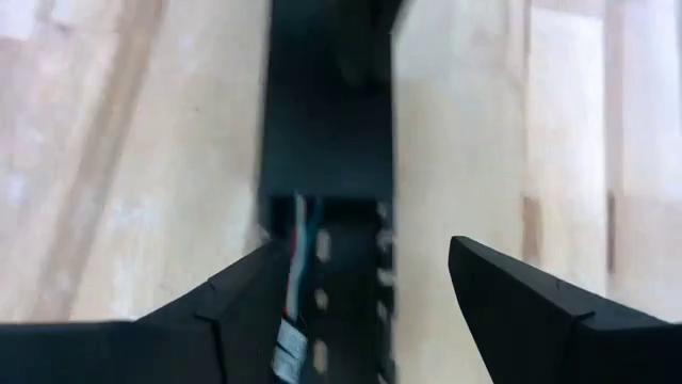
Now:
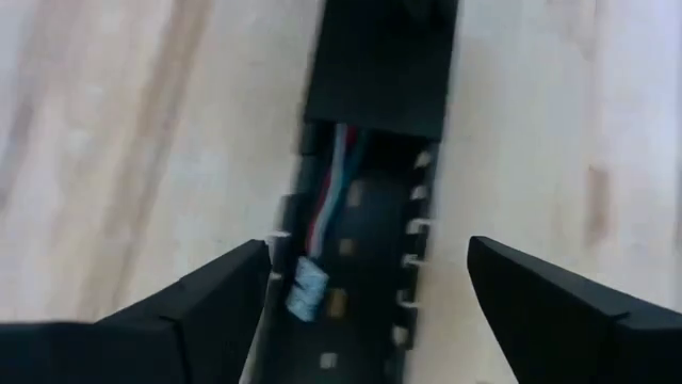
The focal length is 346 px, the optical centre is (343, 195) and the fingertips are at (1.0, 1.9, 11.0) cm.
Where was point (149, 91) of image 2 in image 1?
[90, 136]
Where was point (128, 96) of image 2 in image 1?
[68, 142]
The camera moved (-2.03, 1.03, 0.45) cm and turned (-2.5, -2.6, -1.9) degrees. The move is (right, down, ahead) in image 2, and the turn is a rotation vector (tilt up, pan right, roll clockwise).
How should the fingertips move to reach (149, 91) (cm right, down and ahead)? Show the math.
Same point in image 1: (90, 136)
Lens distortion: small
Without the rotation = (90, 136) rotated by (2.5, 2.6, 1.9) degrees = (114, 114)
Disparity in x = 114 - 149 = -35 px
Pixels from centre = 114 - 343 = -229 px
Depth = (focal length * move right - pixels from centre * move ahead) / disparity = (346 * (-2.03) - (-229) * 0.45) / (-35) = (-702.38 - (-103.05)) / (-35) = -599.33 / (-35) = 17.1 cm
Right of the camera = (x - centre x) * depth / focal length = (149 - 343) * 17.1 / 346 = -9.6 cm
Down from the camera = (y - centre y) * depth / focal length = (91 - 195) * 17.1 / 346 = -5.1 cm
From the fingertips = (right, down, depth) - fingertips = (-9.6, -5.1, 17.1) - (1.0, 1.9, 11.0) = (-10.6, -7.0, 6.1) cm
Between the fingers? no
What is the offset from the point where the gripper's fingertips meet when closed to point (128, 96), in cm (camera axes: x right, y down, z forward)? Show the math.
Same point in image 1: (68, 142)
Lens distortion: small
Without the rotation = (68, 142) rotated by (2.5, 2.6, 1.9) degrees = (93, 120)
Disparity in x = 93 - 128 = -35 px
Pixels from centre = 93 - 343 = -250 px
Depth = (focal length * move right - pixels from centre * move ahead) / disparity = (346 * (-2.03) - (-250) * 0.45) / (-35) = (-702.38 - (-112.5)) / (-35) = -589.88 / (-35) = 16.9 cm
Right of the camera = (x - centre x) * depth / focal length = (128 - 343) * 16.9 / 346 = -10.5 cm
Down from the camera = (y - centre y) * depth / focal length = (96 - 195) * 16.9 / 346 = -4.8 cm
From the fingertips = (right, down, depth) - fingertips = (-10.5, -4.8, 16.9) - (1.0, 1.9, 11.0) = (-11.5, -6.7, 5.9) cm
Between the fingers? no
